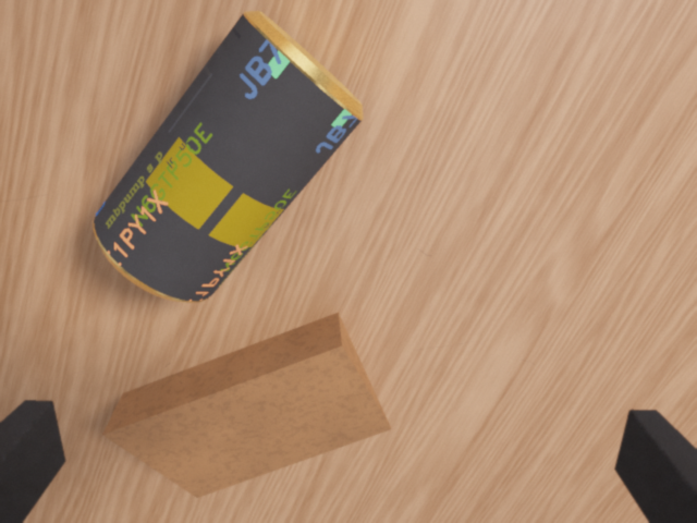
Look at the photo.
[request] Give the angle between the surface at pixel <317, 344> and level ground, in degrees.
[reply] 90
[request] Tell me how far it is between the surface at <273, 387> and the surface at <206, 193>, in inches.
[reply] 5.1
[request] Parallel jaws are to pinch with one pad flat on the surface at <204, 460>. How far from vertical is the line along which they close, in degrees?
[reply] 21
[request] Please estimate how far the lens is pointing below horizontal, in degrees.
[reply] 66
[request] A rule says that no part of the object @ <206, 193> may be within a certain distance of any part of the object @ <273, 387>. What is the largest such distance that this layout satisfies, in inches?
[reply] 2.1
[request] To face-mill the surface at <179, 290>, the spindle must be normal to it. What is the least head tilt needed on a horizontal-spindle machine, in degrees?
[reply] 61
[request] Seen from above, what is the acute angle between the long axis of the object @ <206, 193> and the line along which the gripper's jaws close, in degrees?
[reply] 50
